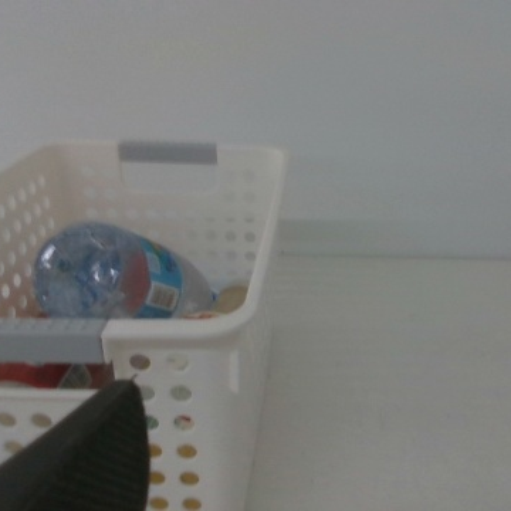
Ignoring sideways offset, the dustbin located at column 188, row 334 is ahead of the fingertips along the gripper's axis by 12.3 cm.
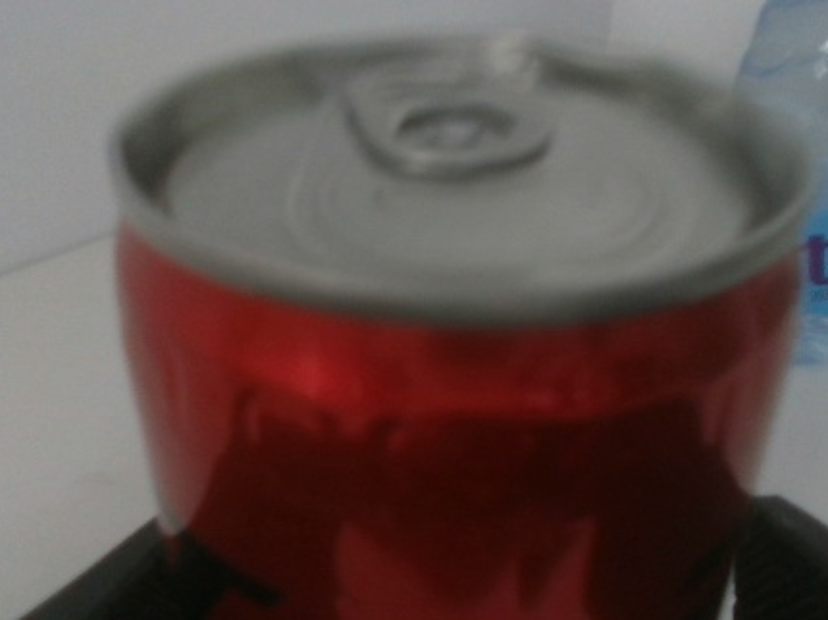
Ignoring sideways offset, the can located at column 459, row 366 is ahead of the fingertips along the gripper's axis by 16.5 cm.
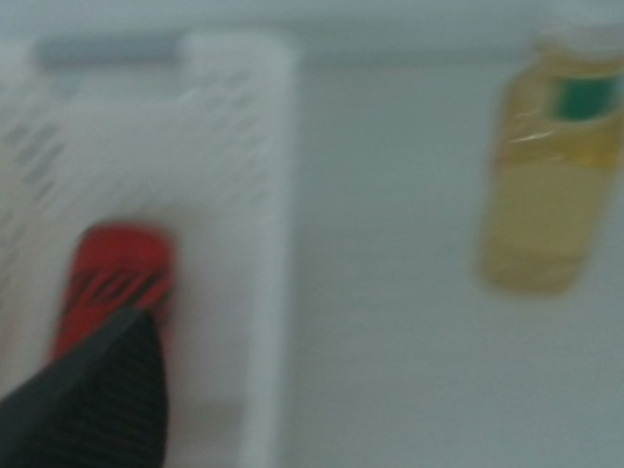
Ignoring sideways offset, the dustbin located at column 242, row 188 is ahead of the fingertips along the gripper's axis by 32.6 cm.
